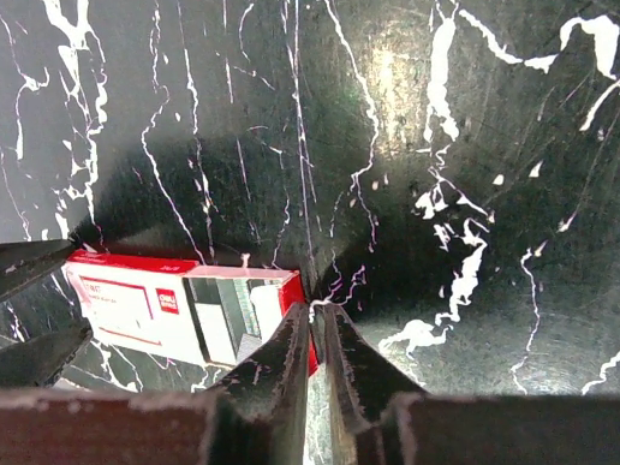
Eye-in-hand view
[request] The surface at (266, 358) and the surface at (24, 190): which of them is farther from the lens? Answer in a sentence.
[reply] In this photo, of the surface at (266, 358) and the surface at (24, 190), the more distant one is the surface at (24, 190).
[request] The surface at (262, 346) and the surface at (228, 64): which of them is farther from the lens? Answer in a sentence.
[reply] In this photo, of the surface at (262, 346) and the surface at (228, 64), the more distant one is the surface at (228, 64).
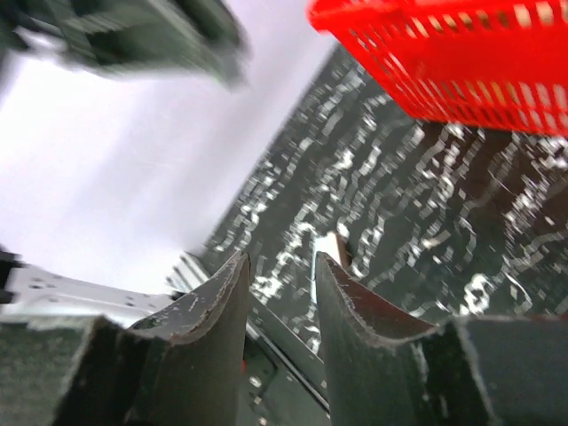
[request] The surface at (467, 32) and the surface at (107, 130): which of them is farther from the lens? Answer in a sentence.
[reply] In this photo, of the surface at (467, 32) and the surface at (107, 130), the more distant one is the surface at (107, 130).
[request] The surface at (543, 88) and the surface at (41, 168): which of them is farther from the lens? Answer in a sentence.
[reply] In this photo, of the surface at (543, 88) and the surface at (41, 168), the more distant one is the surface at (41, 168).
